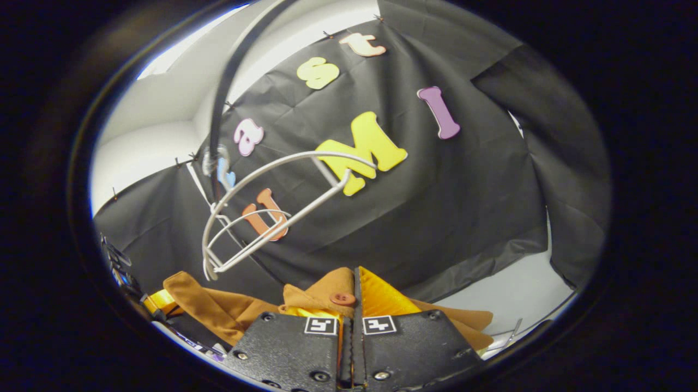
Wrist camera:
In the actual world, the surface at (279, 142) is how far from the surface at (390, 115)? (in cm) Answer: 56.1 cm
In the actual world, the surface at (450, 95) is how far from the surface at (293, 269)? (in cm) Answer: 143.2 cm
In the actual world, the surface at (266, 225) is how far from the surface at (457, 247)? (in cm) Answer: 114.3 cm
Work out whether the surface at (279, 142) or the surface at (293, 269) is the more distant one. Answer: the surface at (293, 269)
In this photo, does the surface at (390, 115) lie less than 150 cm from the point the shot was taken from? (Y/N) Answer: Y
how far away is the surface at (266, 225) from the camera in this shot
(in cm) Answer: 94.7 cm
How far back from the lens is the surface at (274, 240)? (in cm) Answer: 94.9 cm
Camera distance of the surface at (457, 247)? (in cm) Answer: 86.0 cm
